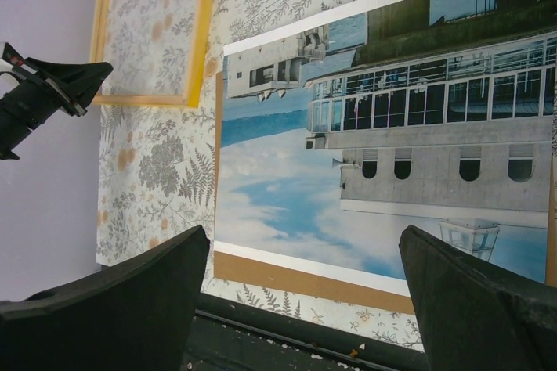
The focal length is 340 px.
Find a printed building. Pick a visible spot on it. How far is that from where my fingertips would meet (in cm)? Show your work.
Where the fingertips would meet: pixel (303, 233), depth ≈ 14.9 cm
Printed building: pixel (436, 119), depth ≈ 30.4 cm
Forward = object depth - fingertip depth = 30.4 - 14.9 = 15.5 cm
Right of the fingertips ≈ 11.9 cm
Down from the fingertips ≈ -8.4 cm
Straight-line distance = sqrt(forward^2 + right^2 + down^2) = sqrt(15.5^2 + 11.9^2 + (-8.4)^2) = 21.3 cm
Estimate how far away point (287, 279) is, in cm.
40.6
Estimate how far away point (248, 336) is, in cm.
44.9
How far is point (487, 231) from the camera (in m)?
0.275
